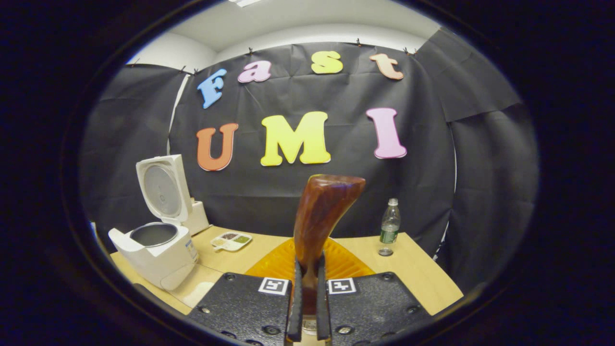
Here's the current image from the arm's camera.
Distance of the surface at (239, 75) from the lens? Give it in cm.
About 76.7 centimetres from the camera.

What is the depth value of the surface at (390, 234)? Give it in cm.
I'd estimate 42.3 centimetres.

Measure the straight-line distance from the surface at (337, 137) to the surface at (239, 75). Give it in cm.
My estimate is 85.0 centimetres.

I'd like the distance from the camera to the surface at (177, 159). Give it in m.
It's 0.318 metres away.

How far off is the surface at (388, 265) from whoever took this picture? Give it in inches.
14.3 inches, roughly.

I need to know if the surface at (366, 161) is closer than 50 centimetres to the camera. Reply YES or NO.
NO

